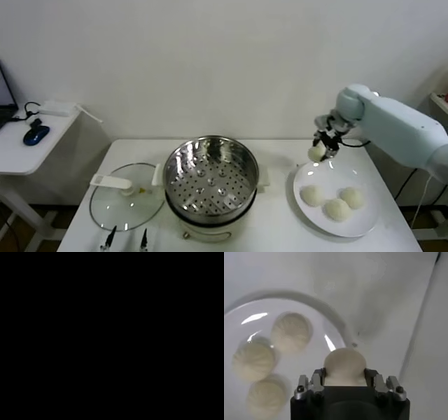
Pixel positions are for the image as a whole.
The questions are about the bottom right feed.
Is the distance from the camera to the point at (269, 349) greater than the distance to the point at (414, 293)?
nope
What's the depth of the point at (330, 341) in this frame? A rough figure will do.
0.37 meters
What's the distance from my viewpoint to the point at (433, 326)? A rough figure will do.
0.39 meters
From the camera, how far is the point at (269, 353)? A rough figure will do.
0.35 meters
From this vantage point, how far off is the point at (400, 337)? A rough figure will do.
0.43 meters
